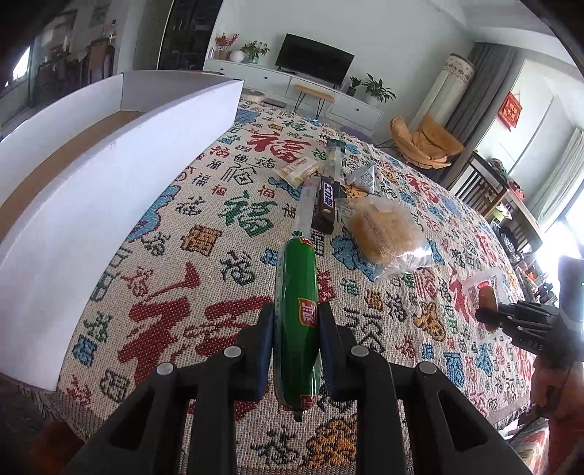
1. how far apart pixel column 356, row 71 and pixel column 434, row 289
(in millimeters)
The distance is about 2917 mm.
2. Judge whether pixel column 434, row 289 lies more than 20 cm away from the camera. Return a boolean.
true
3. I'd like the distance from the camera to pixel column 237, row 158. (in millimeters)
Looks like 314 mm.
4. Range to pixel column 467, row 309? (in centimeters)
I'd say 28.2 cm.
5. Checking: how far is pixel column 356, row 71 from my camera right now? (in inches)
It's 79.8 in away.
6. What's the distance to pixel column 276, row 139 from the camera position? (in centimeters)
Around 40.0 cm.
